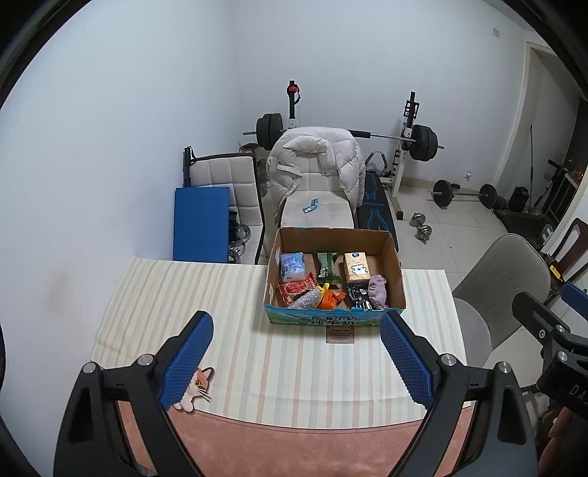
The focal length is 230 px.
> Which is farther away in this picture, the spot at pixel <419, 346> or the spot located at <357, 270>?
The spot located at <357, 270>
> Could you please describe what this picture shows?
A black and blue gripper reaches over a table with a striped cloth and an open cardboard box of assorted items, with chairs and weightlifting equipment in the white-walled room behind.
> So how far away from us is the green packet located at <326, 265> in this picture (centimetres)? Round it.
Roughly 63 cm
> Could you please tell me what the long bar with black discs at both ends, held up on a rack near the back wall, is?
It is a barbell loaded with weight plates.
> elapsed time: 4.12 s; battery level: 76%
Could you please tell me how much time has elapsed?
The elapsed time is 4.12 s.
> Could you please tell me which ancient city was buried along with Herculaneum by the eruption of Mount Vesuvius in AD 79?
Pompeii was buried by that eruption along with Herculaneum.
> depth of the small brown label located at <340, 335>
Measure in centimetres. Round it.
Roughly 55 cm
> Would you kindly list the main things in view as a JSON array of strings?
["cardboard box", "assorted packets", "striped cloth", "barbell on a rack", "dumbbells", "padded chair with a light jacket over it", "blue panel", "grey chair", "robot gripper"]
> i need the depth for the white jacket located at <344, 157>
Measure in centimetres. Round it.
Roughly 126 cm
